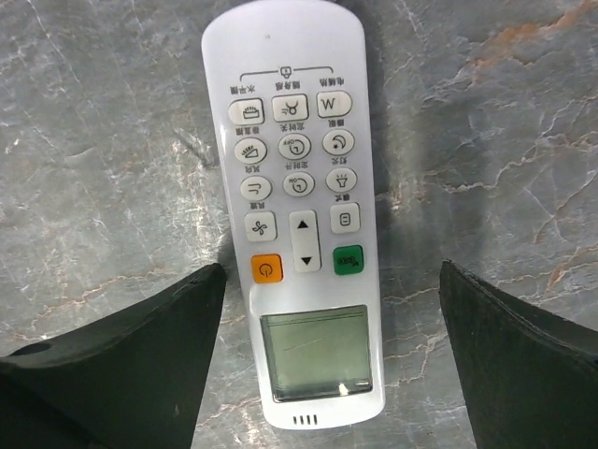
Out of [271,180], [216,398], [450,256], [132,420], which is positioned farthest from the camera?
[216,398]

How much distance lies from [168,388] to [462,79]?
0.13m

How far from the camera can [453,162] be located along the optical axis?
138mm

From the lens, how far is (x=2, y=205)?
0.16 meters

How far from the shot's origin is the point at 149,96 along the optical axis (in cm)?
14.1

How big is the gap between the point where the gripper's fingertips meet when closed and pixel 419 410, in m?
0.08

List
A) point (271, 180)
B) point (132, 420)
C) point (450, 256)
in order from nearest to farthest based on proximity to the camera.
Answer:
1. point (132, 420)
2. point (271, 180)
3. point (450, 256)

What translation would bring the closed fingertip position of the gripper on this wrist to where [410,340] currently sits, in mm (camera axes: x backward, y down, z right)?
(-11, 29, 33)

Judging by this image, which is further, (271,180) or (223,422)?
(223,422)

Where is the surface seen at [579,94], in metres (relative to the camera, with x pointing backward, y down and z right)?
(-0.127, -0.044, 0.095)

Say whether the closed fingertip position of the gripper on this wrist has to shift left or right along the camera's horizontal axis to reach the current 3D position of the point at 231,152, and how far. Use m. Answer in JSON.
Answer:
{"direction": "left", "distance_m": 0.032}

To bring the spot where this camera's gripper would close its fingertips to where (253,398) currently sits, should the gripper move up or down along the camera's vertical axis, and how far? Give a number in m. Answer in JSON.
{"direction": "down", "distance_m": 0.057}

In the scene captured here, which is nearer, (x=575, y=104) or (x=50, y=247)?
(x=575, y=104)

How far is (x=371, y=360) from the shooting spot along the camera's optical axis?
14.3 centimetres

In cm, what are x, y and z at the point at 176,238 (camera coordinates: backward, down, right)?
(-15.5, 0.5, -4.5)

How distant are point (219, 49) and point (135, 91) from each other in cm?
4.0

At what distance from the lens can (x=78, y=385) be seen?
6.9 cm

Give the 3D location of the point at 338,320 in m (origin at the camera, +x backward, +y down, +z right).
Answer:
(-0.138, 0.033, 0.014)

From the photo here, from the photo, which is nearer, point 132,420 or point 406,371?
point 132,420

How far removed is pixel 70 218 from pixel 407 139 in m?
0.13

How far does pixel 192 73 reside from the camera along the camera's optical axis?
138mm

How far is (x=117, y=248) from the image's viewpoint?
15.9cm

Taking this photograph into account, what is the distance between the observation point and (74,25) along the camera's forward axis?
0.14 m

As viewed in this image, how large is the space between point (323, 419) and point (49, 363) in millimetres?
110

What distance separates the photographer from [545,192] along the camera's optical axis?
0.452ft

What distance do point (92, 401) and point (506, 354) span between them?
0.08 meters

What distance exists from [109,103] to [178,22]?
0.04 meters
